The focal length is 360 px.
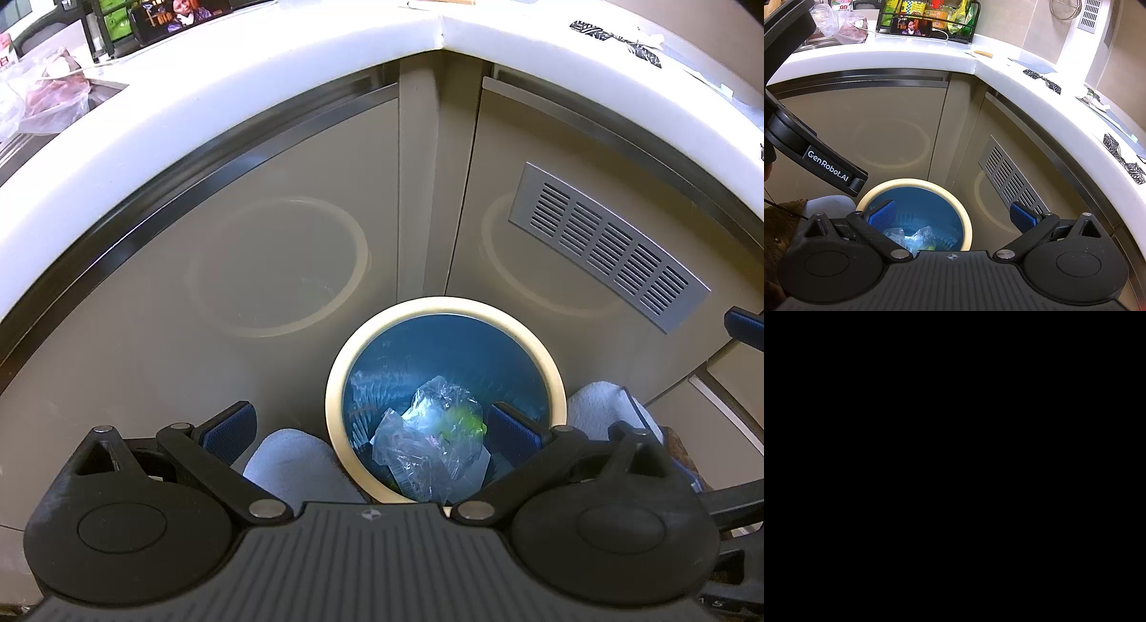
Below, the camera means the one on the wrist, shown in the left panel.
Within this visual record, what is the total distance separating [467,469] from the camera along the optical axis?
55.7 centimetres

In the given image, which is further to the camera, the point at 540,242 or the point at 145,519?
the point at 540,242

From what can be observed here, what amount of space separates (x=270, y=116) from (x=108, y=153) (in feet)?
0.359

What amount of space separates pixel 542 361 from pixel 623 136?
0.289 m

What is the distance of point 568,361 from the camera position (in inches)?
18.12

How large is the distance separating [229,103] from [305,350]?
30.7 cm

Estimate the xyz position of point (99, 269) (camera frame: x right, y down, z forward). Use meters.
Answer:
(-0.166, -0.031, 0.165)

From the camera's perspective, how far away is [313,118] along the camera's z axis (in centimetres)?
22.9

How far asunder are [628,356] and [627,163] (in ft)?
0.810

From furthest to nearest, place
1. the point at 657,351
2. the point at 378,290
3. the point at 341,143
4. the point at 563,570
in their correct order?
the point at 378,290 → the point at 657,351 → the point at 341,143 → the point at 563,570

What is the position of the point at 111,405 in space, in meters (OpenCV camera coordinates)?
(-0.210, 0.066, 0.220)

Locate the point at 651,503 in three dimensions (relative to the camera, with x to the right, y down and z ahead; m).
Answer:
(0.058, 0.038, 0.051)

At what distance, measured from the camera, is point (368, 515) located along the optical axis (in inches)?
2.34

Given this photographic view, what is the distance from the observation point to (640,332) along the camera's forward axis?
33.1 cm

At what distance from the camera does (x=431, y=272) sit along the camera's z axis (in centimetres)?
56.5

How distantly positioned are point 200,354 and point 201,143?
0.590ft

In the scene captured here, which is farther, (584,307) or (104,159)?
(584,307)

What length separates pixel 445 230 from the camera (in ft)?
1.553

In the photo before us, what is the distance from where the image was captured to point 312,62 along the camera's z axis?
0.607 ft

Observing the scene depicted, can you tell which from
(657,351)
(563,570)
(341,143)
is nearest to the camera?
(563,570)

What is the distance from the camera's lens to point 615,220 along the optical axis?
0.277 m

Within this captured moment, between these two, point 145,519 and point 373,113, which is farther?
point 373,113

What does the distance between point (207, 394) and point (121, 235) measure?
0.197m
